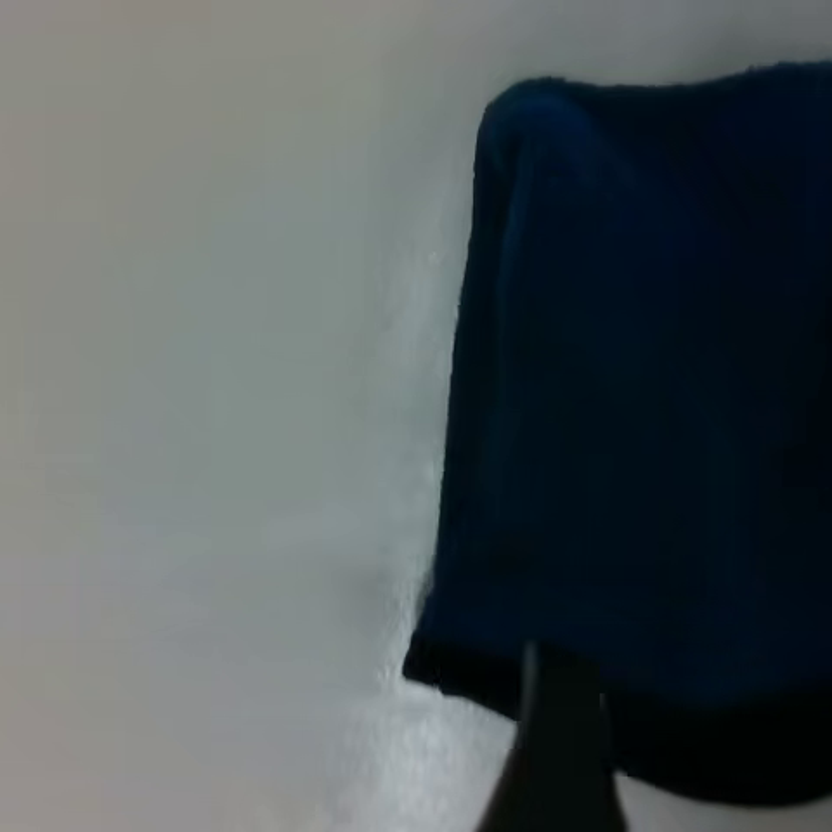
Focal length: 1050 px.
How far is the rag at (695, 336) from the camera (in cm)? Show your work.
Physical span ≈ 13.7 cm
Endpoints: (695, 85), (695, 798)
Apparent span = 798 - 85 = 713 px
Distance = focal length * physical span / apparent span = 1050 * 13.7 / 713 = 20.2 cm
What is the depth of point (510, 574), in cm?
20.5
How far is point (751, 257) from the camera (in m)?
0.197
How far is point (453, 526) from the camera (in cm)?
20.9
